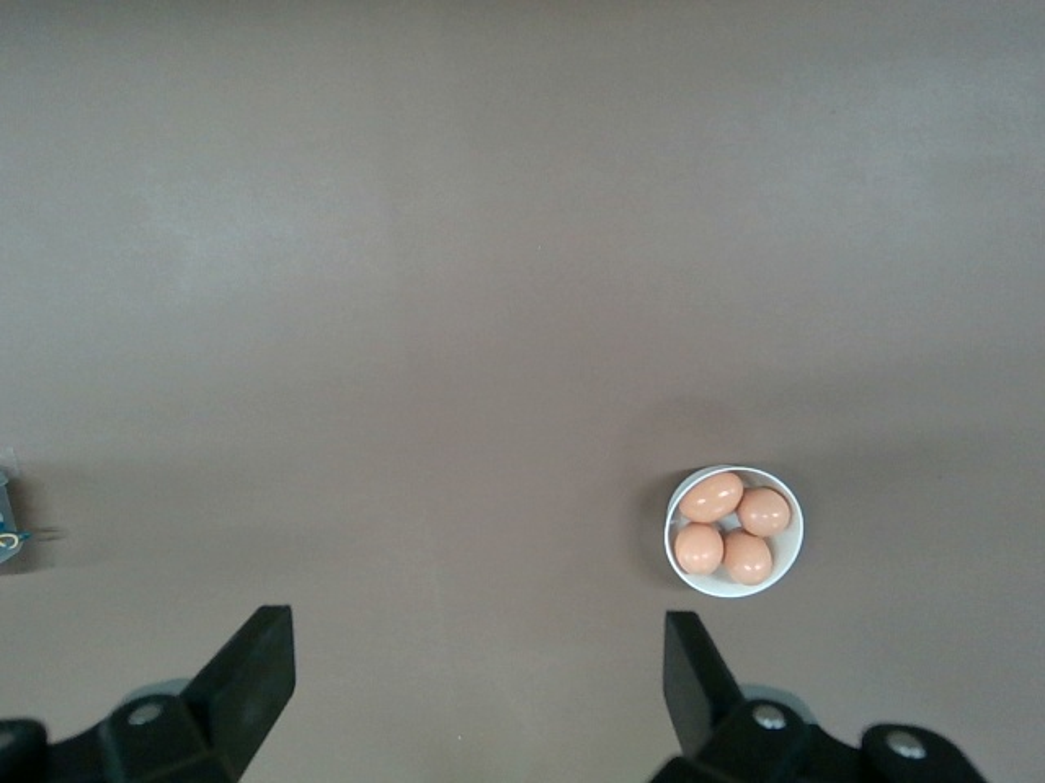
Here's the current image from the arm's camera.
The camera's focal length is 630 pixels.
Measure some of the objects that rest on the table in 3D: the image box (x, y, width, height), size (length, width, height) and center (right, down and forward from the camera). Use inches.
white bowl: [665, 465, 138, 132]; [4.4, 4.2, 1.9]; [7.3, 4.7, 22.1] in

